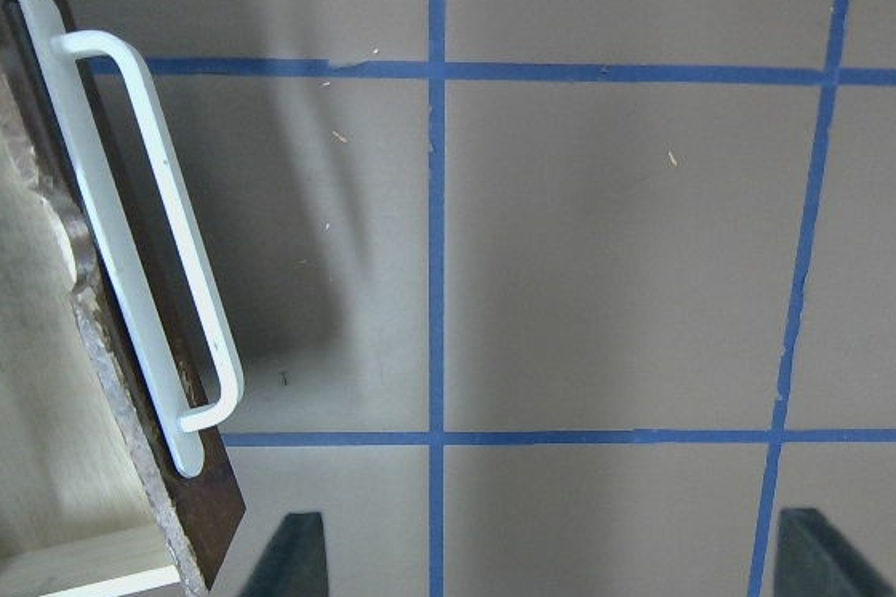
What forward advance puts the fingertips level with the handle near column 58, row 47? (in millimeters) Approximately 150 mm.
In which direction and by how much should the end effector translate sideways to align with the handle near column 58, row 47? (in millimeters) Left 182 mm.
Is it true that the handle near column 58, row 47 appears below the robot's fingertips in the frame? No.
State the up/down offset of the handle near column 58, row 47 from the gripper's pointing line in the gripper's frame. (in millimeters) Up 123 mm.
